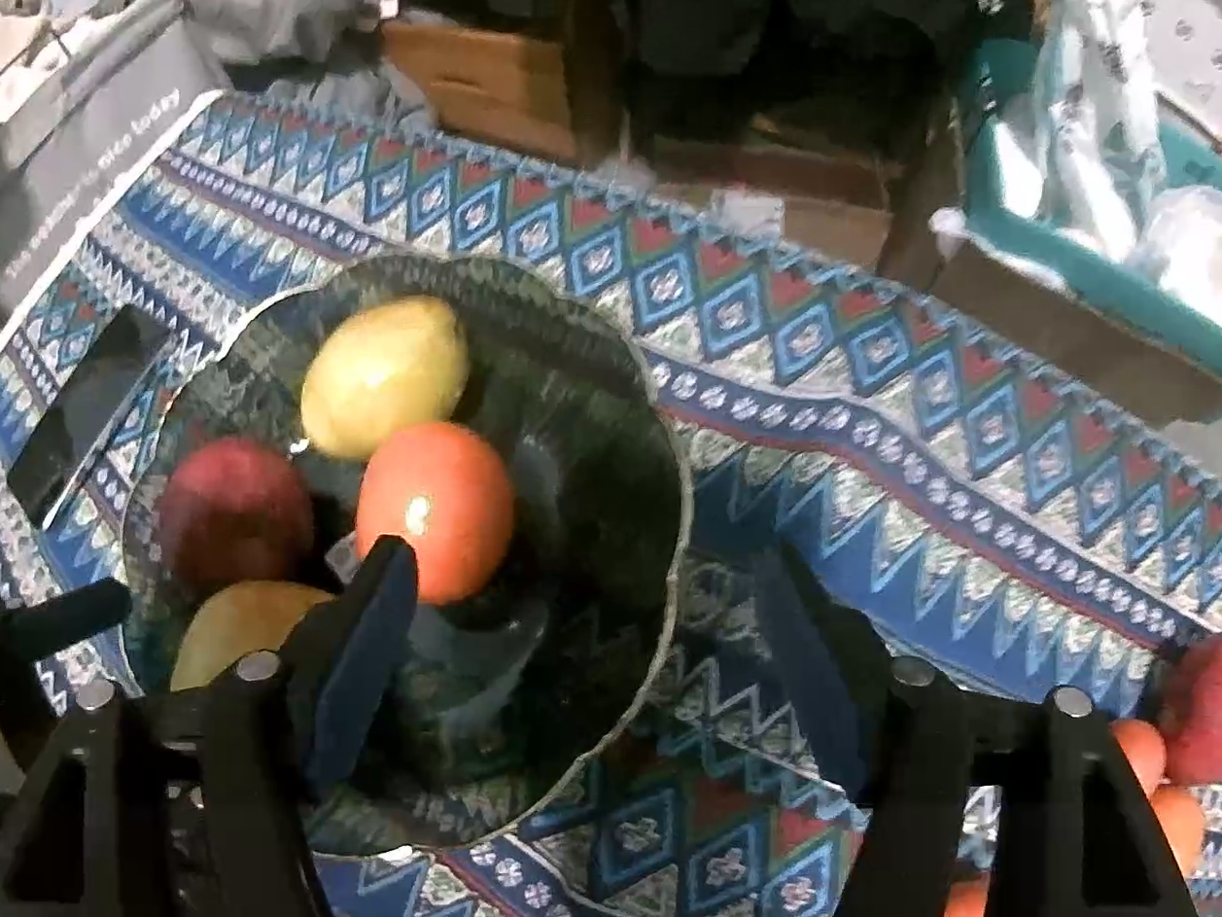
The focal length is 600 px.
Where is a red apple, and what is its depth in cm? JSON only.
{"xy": [232, 516], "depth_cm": 19.7}
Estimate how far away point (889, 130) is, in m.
0.585
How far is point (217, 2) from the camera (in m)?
0.498
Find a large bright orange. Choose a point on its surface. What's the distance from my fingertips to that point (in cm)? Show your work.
Where the fingertips would meet: pixel (588, 563), depth: about 12.9 cm
Large bright orange: pixel (438, 490), depth: about 18.7 cm
Forward = object depth - fingertip depth = 18.7 - 12.9 = 5.8 cm
Right of the fingertips: about -4.7 cm
Down from the fingertips: about -0.7 cm
Distance = sqrt(forward^2 + right^2 + down^2) = sqrt(5.8^2 + (-4.7)^2 + (-0.7)^2) = 7.5 cm
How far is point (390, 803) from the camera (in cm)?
18.4
